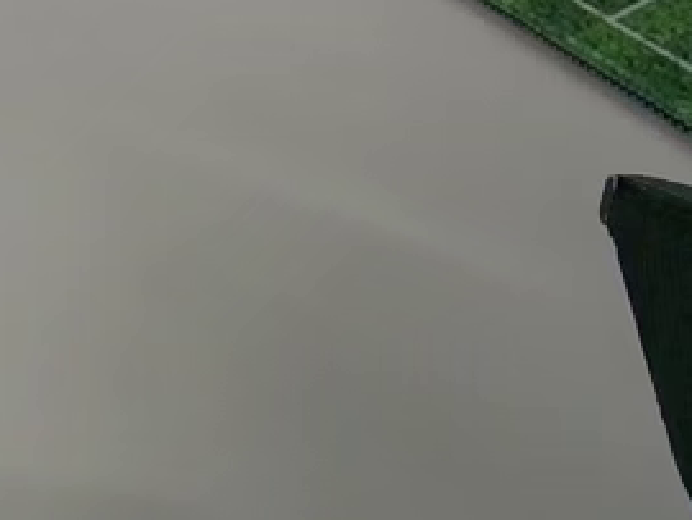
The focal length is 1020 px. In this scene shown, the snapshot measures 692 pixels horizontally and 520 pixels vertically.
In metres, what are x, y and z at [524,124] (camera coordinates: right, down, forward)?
(0.033, -0.026, 0.197)

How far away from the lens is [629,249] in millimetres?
104

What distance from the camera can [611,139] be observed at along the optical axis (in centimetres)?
19.6

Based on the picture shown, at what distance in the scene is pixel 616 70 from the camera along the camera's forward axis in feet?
0.673

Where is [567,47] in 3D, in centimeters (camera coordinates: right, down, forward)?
(4.5, -4.4, 21.0)

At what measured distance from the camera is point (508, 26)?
21.8 centimetres

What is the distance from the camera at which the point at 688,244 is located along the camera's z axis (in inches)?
3.66

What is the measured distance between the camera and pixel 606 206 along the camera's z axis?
0.108m

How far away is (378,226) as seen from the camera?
6.88 inches

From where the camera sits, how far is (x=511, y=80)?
0.206 m

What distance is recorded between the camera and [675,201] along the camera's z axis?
0.095 meters
